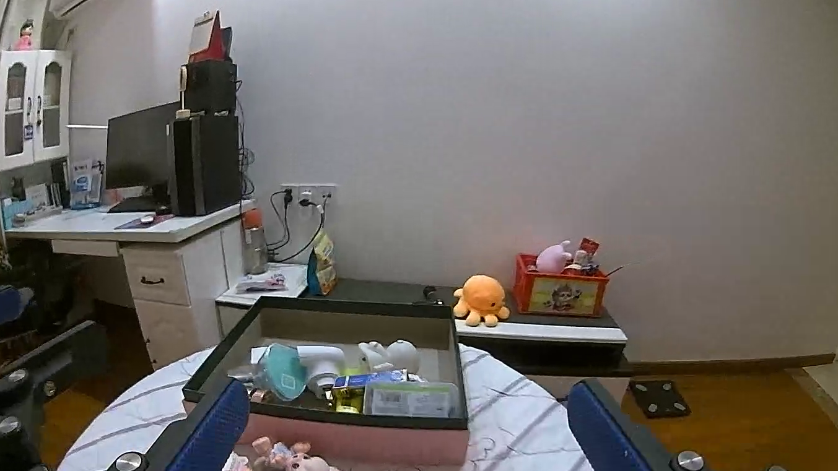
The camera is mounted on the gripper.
Can you tell me if the small pink doll is right or left of the orange plush in this shot? Format: JSON
=> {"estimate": "left"}
which direction does the small pink doll need to be dragged to reach the red crate at (562, 289), right or left? Format: JSON
=> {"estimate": "right"}
For a robot that picked up the low cabinet at (537, 332), which way would it carry it to reach the small pink doll, left or right in the frame? Format: JSON
=> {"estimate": "left"}
Can you tell whether the small pink doll is farther from the camera or closer to it than the red crate at (562, 289)? Format: JSON
=> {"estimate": "closer"}
Given a 30 centimetres finger opening, is the orange plush too wide? Format: JSON
=> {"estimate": false}
Starting at the red crate at (562, 289) in the picture, would you move down or up to reach the small pink doll? Format: JSON
=> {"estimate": "down"}
